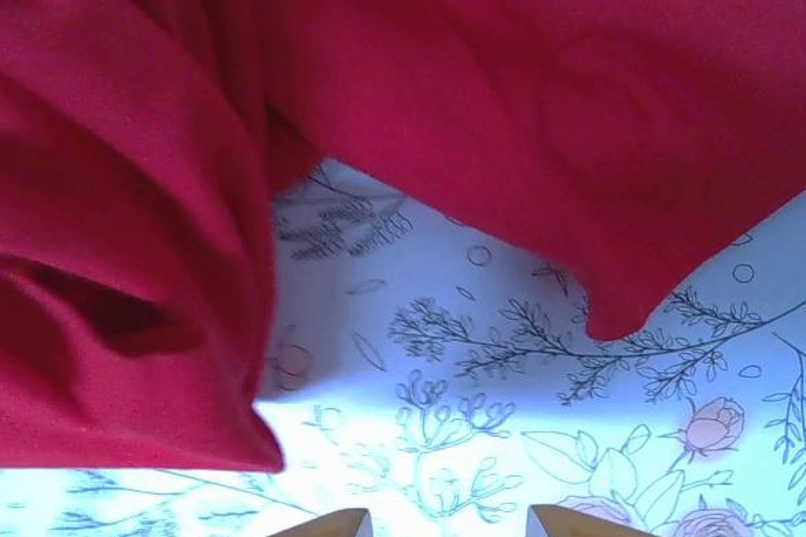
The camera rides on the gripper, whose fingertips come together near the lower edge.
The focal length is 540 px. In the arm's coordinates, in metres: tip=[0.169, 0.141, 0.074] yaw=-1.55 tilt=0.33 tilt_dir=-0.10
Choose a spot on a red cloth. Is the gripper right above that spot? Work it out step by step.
Red cloth: pixel (618, 135)
Where the gripper would land: (437, 423)
Error right in the picture ~ 0.049 m
Error up in the picture ~ 0.079 m
Picture right, in the arm's axes = (cos(yaw), sin(yaw)) = (cos(-1.55), sin(-1.55)) = (0.021, -1.000)
Picture up, in the arm's axes = (-sin(yaw), cos(yaw)) = (1.000, 0.021)
Move = error right * picture right + error up * picture up = 0.049 * (0.021, -1.000) + 0.079 * (1.000, 0.021) = (0.080, -0.047) m
New position = tip + move = (0.169, 0.141) + (0.080, -0.047) = (0.249, 0.094) m
Length of the move = sqrt(0.080**2 + (-0.047)**2) = 0.093 m
Lined up (within 0.02 m)? 0.093 >= 0.02, so no
